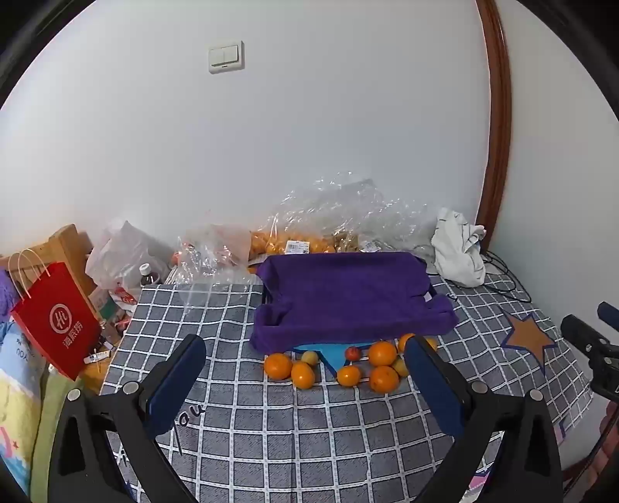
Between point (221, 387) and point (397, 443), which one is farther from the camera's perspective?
point (221, 387)

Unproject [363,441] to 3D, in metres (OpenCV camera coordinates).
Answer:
(0.072, 0.212, 0.230)

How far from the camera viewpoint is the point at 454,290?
0.457m

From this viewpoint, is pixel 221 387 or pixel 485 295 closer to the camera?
pixel 221 387

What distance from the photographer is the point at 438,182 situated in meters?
0.604

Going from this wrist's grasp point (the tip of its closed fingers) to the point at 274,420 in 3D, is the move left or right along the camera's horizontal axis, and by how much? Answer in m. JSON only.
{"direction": "left", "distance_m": 0.040}

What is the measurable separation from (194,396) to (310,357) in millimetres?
183

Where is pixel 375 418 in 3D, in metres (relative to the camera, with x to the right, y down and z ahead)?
(0.091, 0.194, 0.256)

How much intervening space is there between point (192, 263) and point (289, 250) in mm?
228

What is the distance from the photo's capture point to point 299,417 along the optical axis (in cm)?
26.1

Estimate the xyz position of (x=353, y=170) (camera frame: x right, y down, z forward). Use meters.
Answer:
(0.127, -0.260, 0.581)

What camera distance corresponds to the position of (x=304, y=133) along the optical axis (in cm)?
52.3

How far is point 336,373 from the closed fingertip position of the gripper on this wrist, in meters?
0.211

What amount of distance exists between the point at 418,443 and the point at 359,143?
2.084 feet

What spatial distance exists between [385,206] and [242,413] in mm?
551

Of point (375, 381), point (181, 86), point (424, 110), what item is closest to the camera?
point (375, 381)

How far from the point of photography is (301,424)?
252 millimetres

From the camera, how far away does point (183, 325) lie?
0.389 m

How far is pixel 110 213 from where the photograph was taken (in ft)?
1.869

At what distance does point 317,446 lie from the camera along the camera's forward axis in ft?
0.746

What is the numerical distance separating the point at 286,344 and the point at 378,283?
0.788 ft

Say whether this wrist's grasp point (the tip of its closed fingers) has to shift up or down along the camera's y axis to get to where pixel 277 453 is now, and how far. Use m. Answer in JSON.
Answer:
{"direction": "down", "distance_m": 0.186}

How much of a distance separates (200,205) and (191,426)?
0.548 meters

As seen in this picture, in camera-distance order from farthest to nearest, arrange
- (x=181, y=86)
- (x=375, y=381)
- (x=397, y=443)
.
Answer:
(x=181, y=86) > (x=375, y=381) > (x=397, y=443)

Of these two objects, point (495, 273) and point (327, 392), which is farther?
point (495, 273)

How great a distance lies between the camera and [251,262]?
0.569 meters

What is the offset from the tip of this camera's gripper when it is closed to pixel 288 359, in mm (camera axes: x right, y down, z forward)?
(-24, 93, 188)
